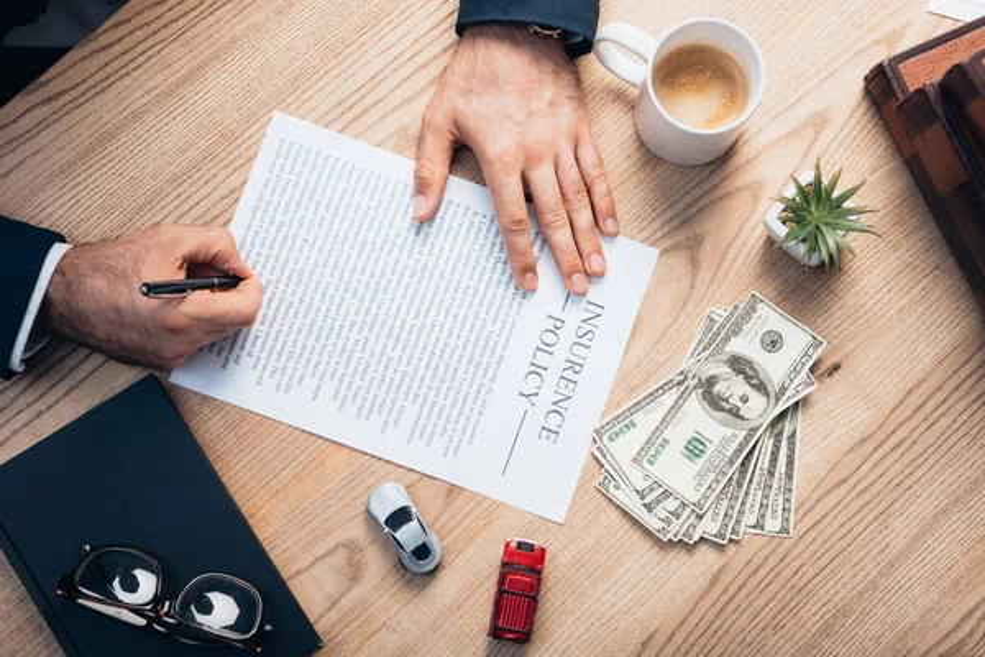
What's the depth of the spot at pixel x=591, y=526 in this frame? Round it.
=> It's about 28 inches away.
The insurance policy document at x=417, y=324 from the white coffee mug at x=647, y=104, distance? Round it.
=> 9 inches or so.
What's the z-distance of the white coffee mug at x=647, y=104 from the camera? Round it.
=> The camera is 26 inches from the white coffee mug at x=647, y=104.
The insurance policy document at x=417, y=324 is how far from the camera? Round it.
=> That's 28 inches.
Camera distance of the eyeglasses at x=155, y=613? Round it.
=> The eyeglasses at x=155, y=613 sits about 26 inches away.
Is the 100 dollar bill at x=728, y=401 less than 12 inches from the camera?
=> Nope.
